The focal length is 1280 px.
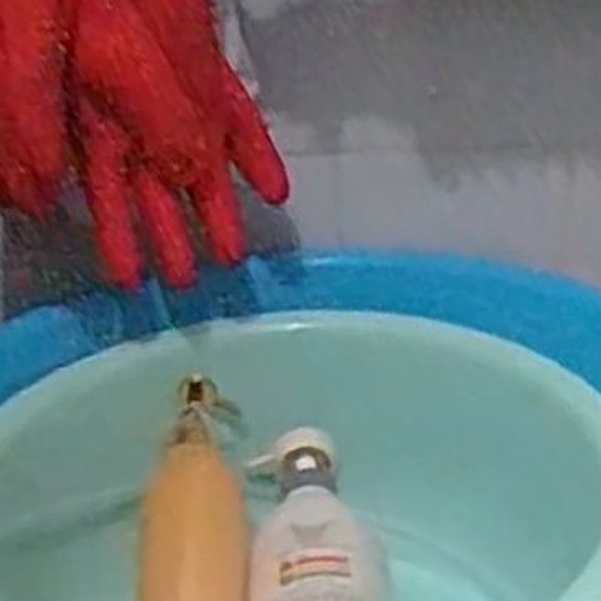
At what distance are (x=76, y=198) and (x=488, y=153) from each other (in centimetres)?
26.3

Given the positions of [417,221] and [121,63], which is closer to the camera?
[121,63]

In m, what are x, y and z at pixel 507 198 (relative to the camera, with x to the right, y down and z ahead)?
(0.137, -0.068, 0.847)

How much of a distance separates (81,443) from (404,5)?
32.2 centimetres

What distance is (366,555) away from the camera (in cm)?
64.8

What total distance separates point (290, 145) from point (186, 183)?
0.093m

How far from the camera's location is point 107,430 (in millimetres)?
759

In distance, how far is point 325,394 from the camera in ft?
2.642

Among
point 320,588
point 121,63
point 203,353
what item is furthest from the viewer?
point 203,353

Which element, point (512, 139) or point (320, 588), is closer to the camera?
point (320, 588)

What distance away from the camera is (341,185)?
0.854 m

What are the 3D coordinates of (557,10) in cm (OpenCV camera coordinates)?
(14.7, -16.4, 73.6)

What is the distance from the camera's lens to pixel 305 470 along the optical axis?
31.55 inches

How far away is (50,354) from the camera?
791mm

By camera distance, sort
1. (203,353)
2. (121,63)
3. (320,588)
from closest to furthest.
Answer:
(320,588), (121,63), (203,353)

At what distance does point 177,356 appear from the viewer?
79.0 cm

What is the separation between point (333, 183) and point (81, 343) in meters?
0.193

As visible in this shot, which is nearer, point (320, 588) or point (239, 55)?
point (320, 588)

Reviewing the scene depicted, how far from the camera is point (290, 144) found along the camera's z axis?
33.94 inches

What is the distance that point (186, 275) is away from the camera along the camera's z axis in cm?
85.2

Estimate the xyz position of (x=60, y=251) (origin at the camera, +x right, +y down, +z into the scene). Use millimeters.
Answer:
(-155, -31, 855)

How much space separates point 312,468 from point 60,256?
0.218 m

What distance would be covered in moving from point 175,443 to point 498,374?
199mm
